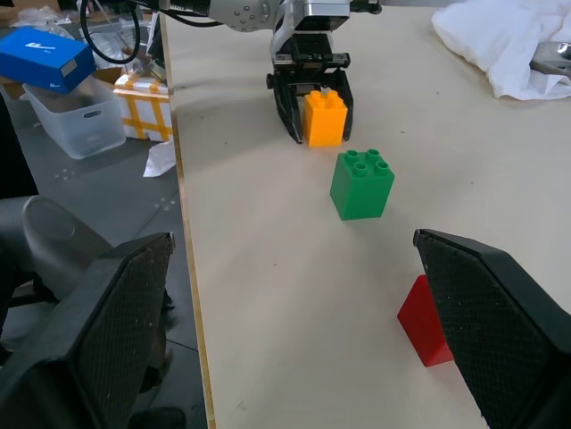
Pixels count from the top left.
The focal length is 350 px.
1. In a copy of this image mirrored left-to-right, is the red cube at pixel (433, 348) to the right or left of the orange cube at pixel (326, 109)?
left
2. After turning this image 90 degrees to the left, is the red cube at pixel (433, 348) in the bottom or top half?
top
